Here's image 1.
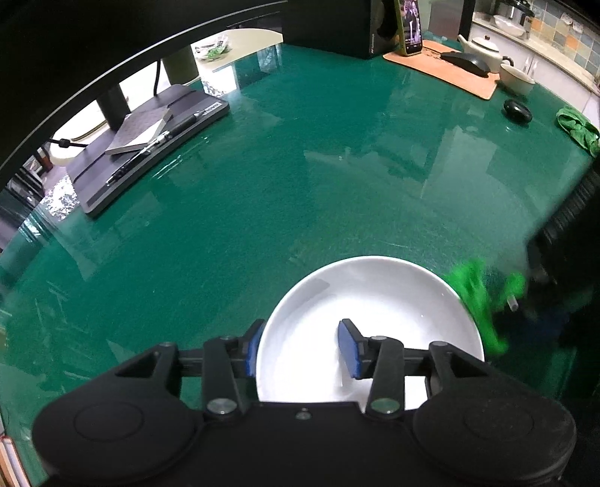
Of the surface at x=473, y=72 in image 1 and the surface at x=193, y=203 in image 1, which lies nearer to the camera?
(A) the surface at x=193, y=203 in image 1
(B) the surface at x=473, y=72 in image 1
A
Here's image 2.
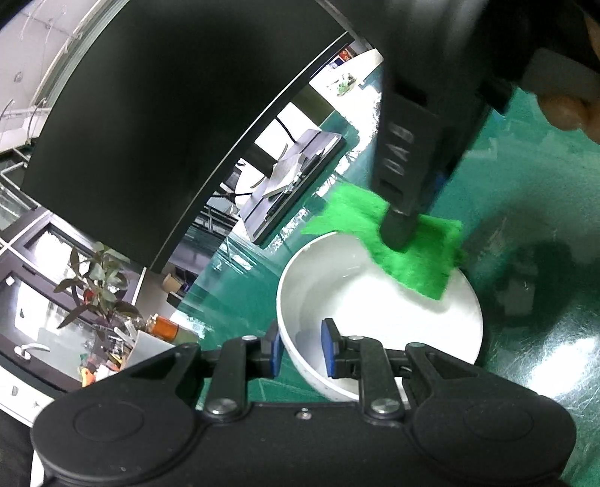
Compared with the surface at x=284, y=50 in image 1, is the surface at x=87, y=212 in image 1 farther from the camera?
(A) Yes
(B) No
B
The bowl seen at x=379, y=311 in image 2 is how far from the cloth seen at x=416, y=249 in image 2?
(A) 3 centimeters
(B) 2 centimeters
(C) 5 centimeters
C
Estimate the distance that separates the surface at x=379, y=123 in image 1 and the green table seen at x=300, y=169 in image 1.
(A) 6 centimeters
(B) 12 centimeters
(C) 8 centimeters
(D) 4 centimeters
B
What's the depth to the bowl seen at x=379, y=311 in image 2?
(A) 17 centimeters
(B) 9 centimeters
A
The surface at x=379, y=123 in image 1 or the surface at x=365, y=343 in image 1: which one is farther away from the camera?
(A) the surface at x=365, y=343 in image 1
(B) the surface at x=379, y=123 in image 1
B
